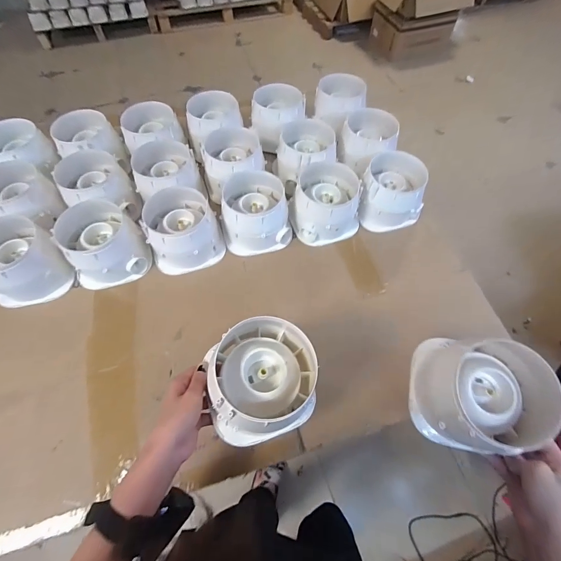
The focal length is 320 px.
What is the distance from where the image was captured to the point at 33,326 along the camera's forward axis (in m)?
0.567

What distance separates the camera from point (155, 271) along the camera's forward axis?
24.49 inches

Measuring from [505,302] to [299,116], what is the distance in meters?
1.506

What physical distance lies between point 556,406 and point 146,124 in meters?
0.863

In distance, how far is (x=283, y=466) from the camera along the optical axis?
1.229 meters

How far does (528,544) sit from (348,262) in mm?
457

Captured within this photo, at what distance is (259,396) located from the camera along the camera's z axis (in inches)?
14.13

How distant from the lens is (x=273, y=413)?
0.363m

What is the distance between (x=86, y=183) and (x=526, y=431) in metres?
0.831

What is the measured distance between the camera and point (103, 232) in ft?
1.998

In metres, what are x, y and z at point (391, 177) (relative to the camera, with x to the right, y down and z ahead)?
(0.233, -0.213, 0.667)

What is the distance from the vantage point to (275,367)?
0.394 meters

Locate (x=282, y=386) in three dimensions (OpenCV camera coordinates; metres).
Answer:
(0.003, 0.124, 0.369)

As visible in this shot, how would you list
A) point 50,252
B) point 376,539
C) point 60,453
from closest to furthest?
point 60,453 → point 50,252 → point 376,539

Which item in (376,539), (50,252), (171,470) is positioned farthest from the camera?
(376,539)

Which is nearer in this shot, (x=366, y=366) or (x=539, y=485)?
(x=539, y=485)

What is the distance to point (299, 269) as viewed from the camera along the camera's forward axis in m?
0.635

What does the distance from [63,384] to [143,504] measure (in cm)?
29.7

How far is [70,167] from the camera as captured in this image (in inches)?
25.59

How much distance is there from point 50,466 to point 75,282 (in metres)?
0.306

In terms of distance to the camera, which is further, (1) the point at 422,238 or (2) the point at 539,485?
(1) the point at 422,238

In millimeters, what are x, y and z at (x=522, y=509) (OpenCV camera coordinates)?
(275, 260, 354)

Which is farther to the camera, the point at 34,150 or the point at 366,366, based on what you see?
the point at 34,150
